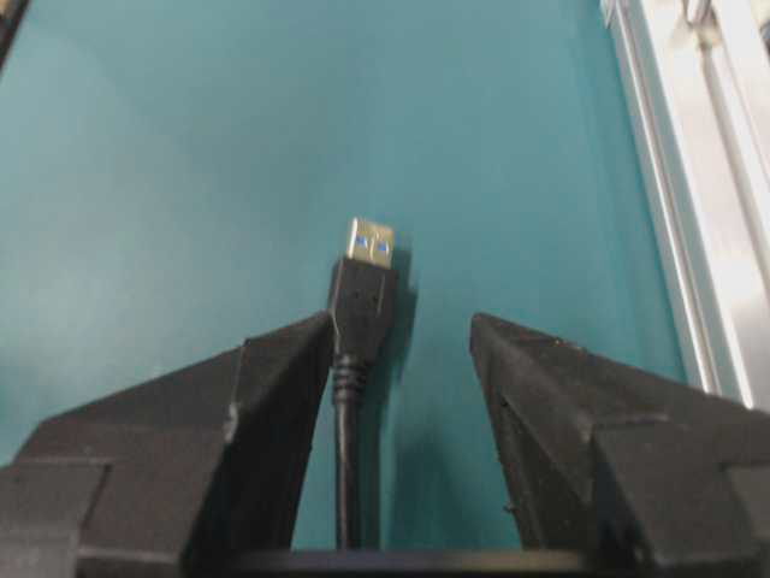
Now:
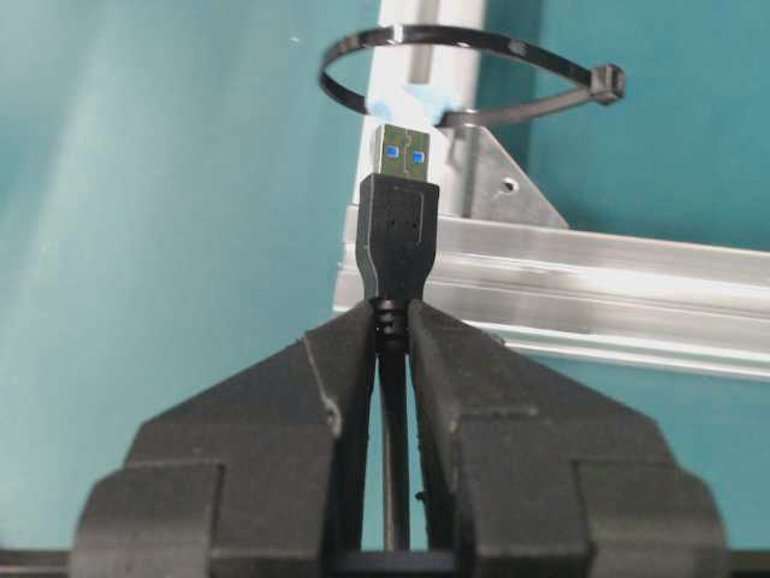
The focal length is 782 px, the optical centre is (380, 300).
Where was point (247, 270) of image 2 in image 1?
out of view
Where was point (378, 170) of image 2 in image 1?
moved
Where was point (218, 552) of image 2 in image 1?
on the gripper
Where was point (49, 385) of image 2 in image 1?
out of view
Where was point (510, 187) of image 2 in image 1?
out of view
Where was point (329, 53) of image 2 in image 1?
out of view
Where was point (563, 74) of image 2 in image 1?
out of view
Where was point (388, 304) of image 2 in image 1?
moved
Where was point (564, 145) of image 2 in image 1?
out of view
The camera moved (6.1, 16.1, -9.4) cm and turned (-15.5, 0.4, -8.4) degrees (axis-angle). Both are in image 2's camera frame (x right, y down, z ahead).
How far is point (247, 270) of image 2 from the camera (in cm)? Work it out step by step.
Match in image 1: out of view, so can't triangulate
Depth by eye ≈ 23.3 cm
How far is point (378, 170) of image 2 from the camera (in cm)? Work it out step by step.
Match in image 1: it moved, so can't triangulate
Depth by eye ≈ 16.9 cm
